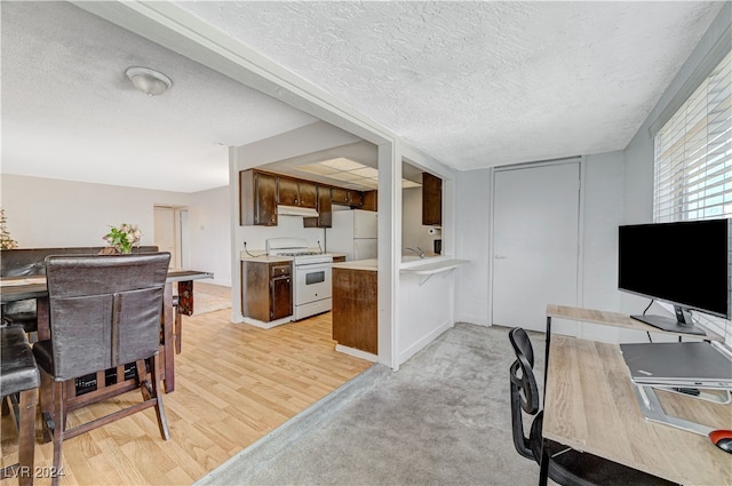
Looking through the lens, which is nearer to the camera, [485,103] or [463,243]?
[485,103]

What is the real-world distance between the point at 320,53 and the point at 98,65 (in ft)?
5.83

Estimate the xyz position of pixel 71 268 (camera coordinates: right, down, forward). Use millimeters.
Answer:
(-1378, 118, 1357)

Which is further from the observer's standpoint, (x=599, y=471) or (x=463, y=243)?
(x=463, y=243)

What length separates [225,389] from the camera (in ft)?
7.52

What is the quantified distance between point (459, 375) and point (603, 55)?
95.9 inches

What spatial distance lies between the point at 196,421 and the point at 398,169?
2.46 meters

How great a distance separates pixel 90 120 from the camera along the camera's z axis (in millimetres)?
3029

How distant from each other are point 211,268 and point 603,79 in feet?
25.8

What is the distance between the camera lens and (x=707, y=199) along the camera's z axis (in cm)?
138

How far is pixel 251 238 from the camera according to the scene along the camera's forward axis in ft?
13.9

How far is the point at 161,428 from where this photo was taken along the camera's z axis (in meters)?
1.75

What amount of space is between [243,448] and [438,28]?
2.37 meters

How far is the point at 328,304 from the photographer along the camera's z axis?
15.0 feet

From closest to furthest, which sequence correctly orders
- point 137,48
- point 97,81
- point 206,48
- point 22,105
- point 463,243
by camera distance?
1. point 206,48
2. point 137,48
3. point 97,81
4. point 22,105
5. point 463,243

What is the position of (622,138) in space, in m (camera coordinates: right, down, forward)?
(2.39, -0.97, 2.70)

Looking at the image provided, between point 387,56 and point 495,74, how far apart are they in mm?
640

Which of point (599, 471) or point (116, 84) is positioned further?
point (116, 84)

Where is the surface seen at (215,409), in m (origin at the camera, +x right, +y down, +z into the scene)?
(-1.05, 1.17, 2.04)

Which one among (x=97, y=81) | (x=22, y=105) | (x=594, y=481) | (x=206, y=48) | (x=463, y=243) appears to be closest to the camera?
(x=594, y=481)

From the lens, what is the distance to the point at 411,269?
2.82 metres

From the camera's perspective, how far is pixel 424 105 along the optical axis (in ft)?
6.62

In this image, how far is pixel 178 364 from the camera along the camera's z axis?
8.93 feet
